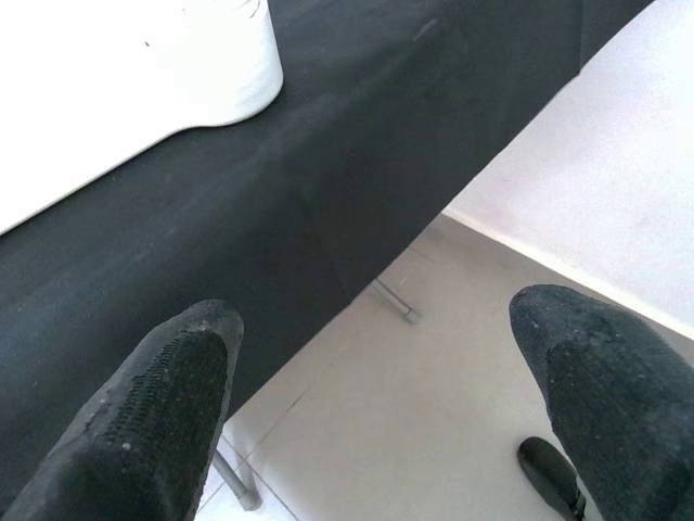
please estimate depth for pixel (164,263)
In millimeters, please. Roughly 214 millimeters from the viewpoint.
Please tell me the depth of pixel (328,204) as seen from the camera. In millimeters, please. About 270 millimeters.
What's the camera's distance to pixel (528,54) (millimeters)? It's roughly 353 millimeters from the lens.
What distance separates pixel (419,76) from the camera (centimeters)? The depth is 28.2 centimeters.
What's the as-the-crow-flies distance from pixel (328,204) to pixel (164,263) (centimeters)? Estimated: 10.2 centimeters.
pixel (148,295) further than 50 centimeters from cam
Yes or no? No.
